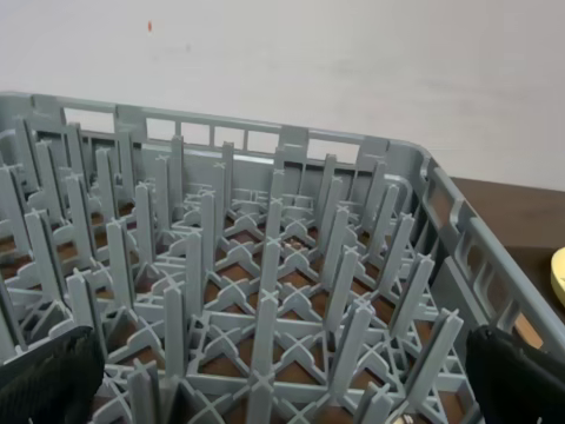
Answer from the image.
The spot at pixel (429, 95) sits 56.9 centimetres from the camera.
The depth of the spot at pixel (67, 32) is 52.9 centimetres.
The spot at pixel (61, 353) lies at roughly 8.1 centimetres from the camera.
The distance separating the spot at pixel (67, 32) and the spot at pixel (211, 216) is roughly 41.5 centimetres.
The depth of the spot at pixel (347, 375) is 23.9 centimetres.
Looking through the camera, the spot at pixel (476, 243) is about 29.3 centimetres away.
